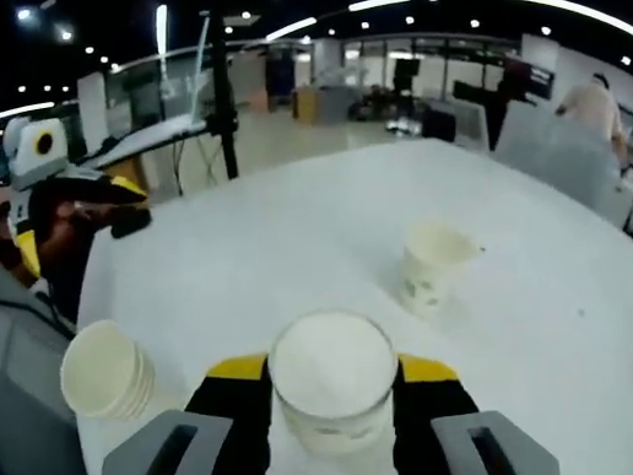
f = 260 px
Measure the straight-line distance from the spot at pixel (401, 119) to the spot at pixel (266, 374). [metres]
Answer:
I'd say 5.665 metres.
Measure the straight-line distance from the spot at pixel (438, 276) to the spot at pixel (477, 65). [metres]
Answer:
I'd say 6.078 metres.
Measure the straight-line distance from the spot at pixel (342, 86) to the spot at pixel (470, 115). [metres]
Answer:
I'd say 4.114 metres.
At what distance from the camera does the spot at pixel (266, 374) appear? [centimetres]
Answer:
That's 8.8 centimetres.
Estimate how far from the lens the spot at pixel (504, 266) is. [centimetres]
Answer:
It's about 31.6 centimetres away.
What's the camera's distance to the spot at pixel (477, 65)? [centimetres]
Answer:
It's 381.5 centimetres away.
